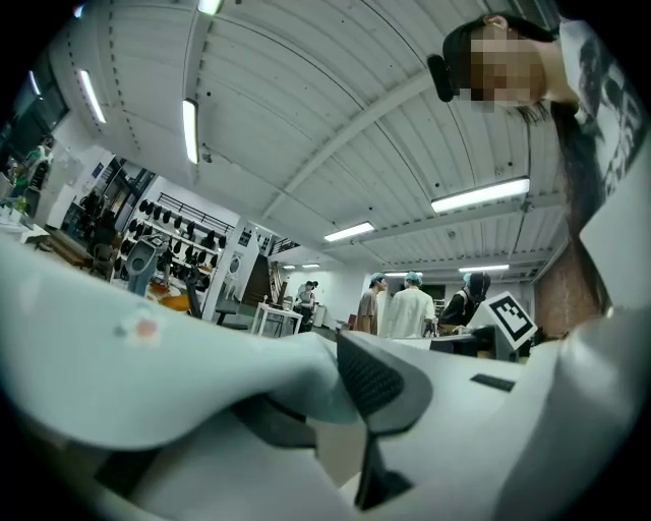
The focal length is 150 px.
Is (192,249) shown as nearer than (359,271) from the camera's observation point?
Yes

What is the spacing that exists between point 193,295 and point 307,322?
262.9cm

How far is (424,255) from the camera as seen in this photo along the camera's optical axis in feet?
12.478

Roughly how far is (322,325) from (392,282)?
3070 millimetres

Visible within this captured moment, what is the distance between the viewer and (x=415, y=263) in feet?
14.371

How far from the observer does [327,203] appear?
2.888 meters

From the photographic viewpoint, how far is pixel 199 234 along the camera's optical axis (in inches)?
107.03

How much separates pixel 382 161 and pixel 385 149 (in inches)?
7.23

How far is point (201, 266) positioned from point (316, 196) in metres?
2.613

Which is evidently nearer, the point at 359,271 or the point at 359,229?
the point at 359,229

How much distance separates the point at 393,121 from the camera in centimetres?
120.1

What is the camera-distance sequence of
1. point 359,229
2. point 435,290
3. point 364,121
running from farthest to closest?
point 435,290 > point 359,229 > point 364,121

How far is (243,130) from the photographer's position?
1625mm

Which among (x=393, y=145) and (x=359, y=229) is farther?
(x=359, y=229)

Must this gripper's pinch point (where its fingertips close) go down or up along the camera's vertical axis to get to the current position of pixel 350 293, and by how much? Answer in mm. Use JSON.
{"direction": "down", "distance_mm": 1089}

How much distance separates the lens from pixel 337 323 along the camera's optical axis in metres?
4.804

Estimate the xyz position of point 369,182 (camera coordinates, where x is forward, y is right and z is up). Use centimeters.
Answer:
(213.5, 66.6, 115.4)

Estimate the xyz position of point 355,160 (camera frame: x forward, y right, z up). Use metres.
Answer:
(1.826, 0.398, 1.318)

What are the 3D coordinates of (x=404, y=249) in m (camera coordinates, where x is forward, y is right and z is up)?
(3.848, 2.107, 0.244)

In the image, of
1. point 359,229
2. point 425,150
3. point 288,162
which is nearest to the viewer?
point 425,150

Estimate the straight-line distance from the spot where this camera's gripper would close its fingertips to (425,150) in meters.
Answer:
2.149

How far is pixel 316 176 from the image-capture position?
7.514 ft

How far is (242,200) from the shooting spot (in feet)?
11.501

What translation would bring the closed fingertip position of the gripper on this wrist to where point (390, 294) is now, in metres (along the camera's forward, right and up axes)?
(5.409, 2.446, -1.310)

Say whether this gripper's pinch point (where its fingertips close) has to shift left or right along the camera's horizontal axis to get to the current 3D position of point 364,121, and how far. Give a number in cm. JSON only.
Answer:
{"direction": "right", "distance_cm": 36.6}

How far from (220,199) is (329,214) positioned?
276.6 centimetres

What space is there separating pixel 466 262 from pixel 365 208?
10.459 feet
